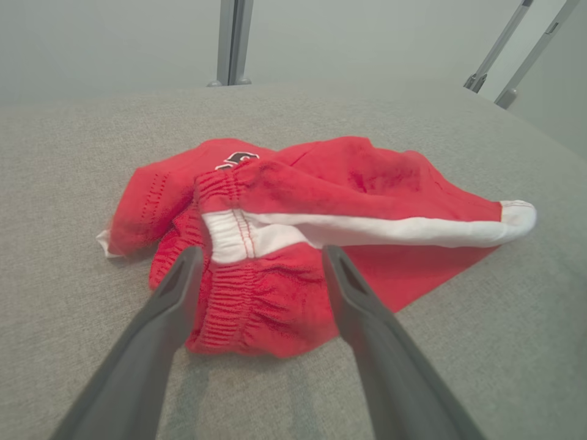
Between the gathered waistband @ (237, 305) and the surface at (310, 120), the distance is 26.9 cm.
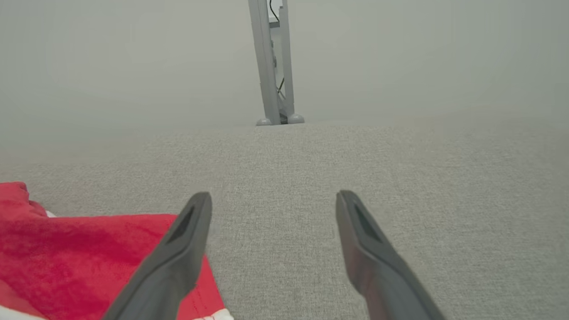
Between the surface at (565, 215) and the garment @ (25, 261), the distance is 41.4 cm.
